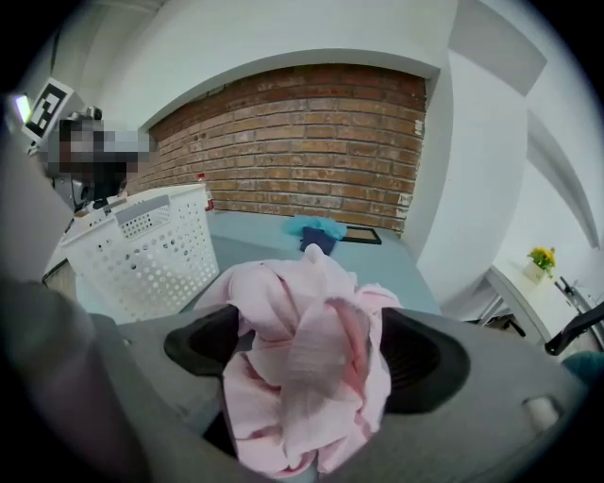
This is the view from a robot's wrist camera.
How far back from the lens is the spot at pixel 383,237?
53.6 centimetres from the camera.
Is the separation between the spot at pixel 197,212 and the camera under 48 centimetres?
yes
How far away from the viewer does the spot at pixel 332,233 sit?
Estimated at 48.0 centimetres.
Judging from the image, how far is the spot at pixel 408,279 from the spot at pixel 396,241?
I get 22.6 centimetres.
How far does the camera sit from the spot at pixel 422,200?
About 44.9 centimetres from the camera.
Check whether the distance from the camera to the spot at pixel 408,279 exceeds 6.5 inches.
yes
